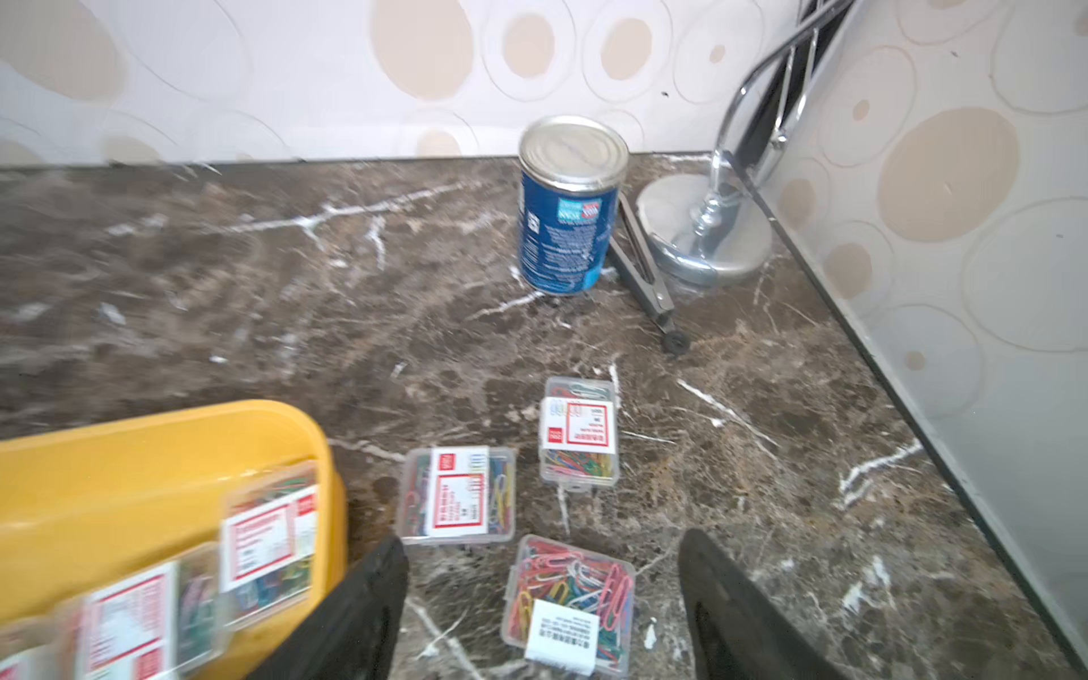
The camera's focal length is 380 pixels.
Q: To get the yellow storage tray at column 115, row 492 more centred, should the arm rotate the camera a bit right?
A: no
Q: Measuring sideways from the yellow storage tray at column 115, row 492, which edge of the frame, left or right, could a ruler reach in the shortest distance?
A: left
